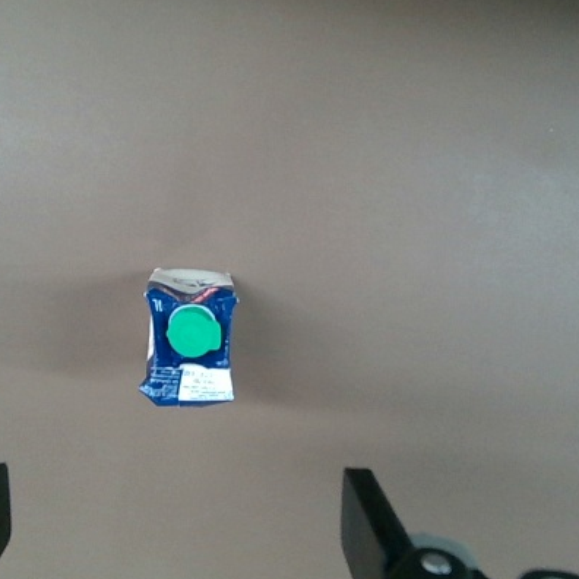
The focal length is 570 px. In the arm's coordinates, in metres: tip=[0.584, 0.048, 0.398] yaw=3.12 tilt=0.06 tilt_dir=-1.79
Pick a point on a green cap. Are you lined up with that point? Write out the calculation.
Green cap: pixel (193, 332)
Spot straight below the gripper: (195, 353)
Error right in the picture ≈ 0.000 m
Error up in the picture ≈ 0.014 m
Picture right, in the arm's axes = (cos(yaw), sin(yaw)) = (cos(3.12), sin(3.12)) = (-1.000, 0.022)
Picture up, in the arm's axes = (-sin(yaw), cos(yaw)) = (-0.022, -1.000)
Move = error right × picture right + error up × picture up = 0.000 × (-1.000, 0.022) + 0.014 × (-0.022, -1.000) = (0.000, -0.014) m
Target = tip + move = (0.584, 0.048) + (0.000, -0.014) = (0.584, 0.034) m
Distance to move = √(0.000² + (-0.014)²) = 0.014 m
Lined up (within 0.02 m)? 0.014 < 0.02, so yes
